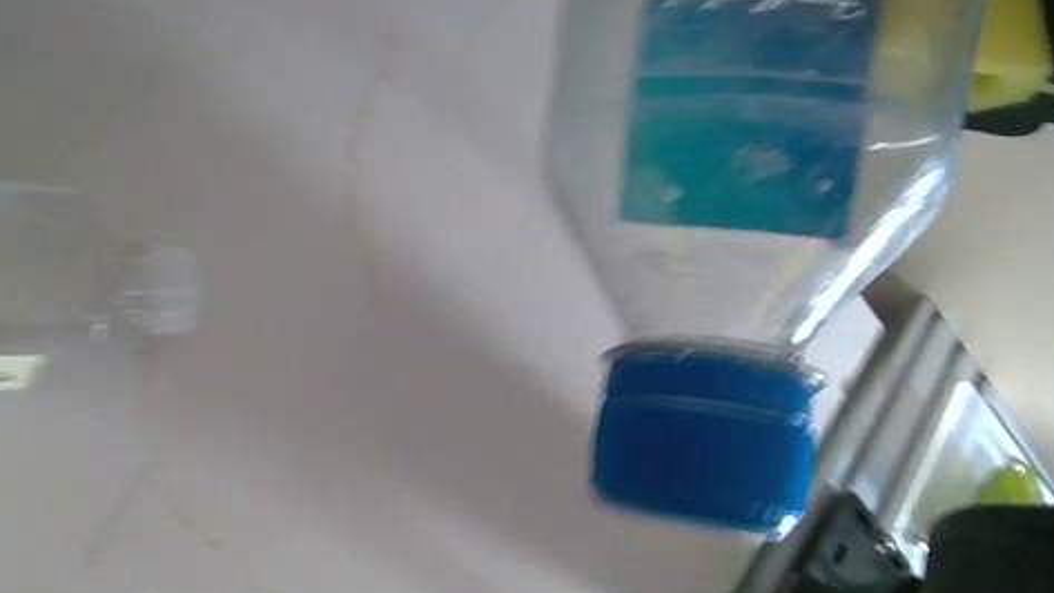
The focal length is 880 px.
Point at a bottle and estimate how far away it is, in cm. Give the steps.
Location: (769, 27)
Endpoints: (546, 160), (937, 211)
Apparent size = √((937 − 546)² + (211 − 160)²) = 394 px
True size ≈ 5.3 cm
Depth = focal length × true size / apparent size = 880 × 5.3 / 394 = 11.8 cm
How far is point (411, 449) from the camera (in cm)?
37.1
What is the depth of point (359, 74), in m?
0.42
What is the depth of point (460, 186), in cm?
43.2
